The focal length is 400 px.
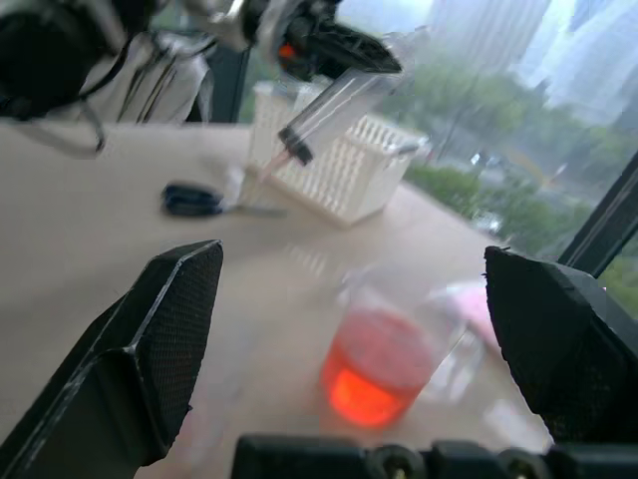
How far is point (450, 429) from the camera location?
0.317 m

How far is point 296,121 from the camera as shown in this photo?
0.297 meters

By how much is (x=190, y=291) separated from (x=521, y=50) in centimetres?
101.7

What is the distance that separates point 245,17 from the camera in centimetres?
30.3

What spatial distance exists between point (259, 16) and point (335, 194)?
28.6cm

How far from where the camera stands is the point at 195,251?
0.280 ft

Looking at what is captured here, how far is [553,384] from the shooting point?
7.2 centimetres

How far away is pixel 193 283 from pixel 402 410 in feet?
0.875

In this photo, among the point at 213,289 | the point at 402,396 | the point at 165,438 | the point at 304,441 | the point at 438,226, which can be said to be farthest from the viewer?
the point at 438,226

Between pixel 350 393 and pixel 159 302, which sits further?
pixel 350 393

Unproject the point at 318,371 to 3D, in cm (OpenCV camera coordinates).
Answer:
(0.5, 11.2, 33.4)

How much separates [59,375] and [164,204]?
445 mm

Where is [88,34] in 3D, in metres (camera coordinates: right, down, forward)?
(-0.146, -0.133, 0.252)

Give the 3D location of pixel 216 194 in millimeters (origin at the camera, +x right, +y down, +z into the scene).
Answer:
(-125, -59, 513)

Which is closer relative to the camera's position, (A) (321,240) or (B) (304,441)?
(B) (304,441)

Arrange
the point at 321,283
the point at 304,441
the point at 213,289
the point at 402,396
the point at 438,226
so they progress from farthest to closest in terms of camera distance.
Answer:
the point at 438,226 > the point at 321,283 > the point at 402,396 > the point at 213,289 > the point at 304,441

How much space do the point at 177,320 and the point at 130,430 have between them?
1.9 centimetres

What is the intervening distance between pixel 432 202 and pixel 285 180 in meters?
0.299

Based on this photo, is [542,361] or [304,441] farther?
[542,361]

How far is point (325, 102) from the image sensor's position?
0.296m

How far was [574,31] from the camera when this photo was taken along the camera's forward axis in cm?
80.1

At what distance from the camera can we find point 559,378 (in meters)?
0.071

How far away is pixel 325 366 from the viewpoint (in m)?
0.324
